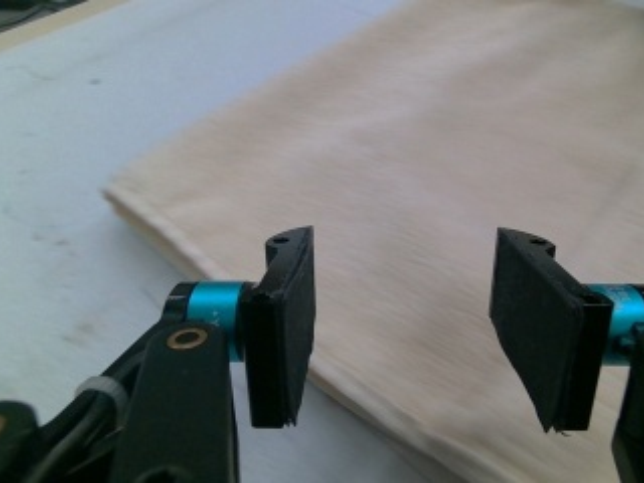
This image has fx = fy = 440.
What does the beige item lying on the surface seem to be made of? Woven fabric
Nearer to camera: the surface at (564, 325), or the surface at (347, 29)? The surface at (564, 325) is closer to the camera.
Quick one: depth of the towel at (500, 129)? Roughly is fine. About 25 cm.
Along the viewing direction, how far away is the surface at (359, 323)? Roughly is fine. It's roughly 18 cm from the lens.
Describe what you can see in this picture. A folded beige cloth lies on a pale, slightly marked surface, with the two black jaws of my gripper open in front of it.
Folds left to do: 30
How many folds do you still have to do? I still have 30 folds to do.
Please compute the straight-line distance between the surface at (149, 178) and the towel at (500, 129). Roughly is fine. Somewhere around 20 cm.
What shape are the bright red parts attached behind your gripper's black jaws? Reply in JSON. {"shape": "cylindrical", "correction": "the parts are blue, not red"}
